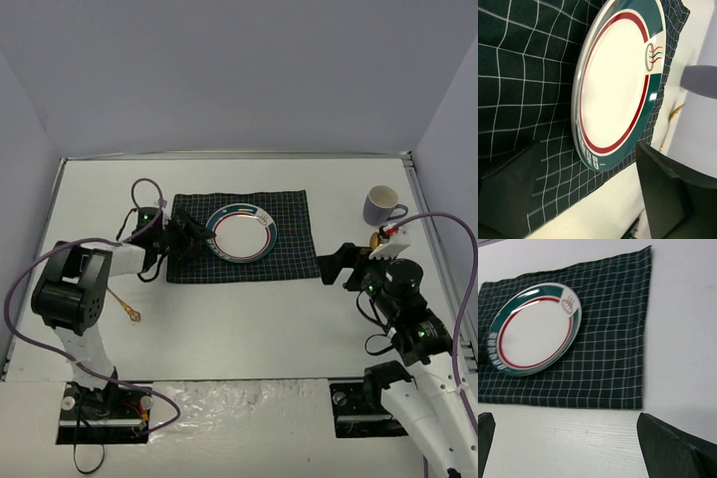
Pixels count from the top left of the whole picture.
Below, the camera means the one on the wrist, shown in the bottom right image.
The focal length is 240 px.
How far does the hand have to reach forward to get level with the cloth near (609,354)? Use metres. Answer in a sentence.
That'd be 0.202 m.
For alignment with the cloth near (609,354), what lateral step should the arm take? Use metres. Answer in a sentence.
I'd say 0.070 m right.
